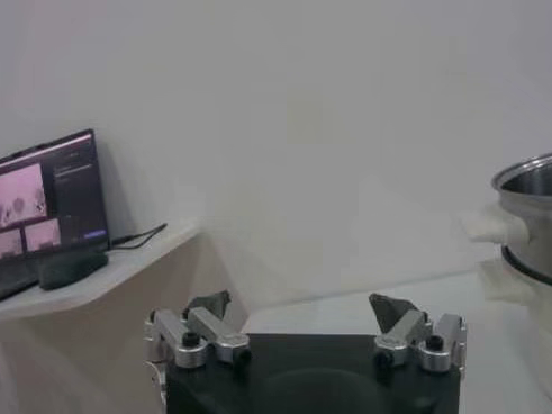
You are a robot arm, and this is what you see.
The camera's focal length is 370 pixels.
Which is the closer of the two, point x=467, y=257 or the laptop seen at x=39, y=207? point x=467, y=257
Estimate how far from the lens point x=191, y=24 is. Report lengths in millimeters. 718
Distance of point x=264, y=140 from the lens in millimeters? 722
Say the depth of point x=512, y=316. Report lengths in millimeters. 507
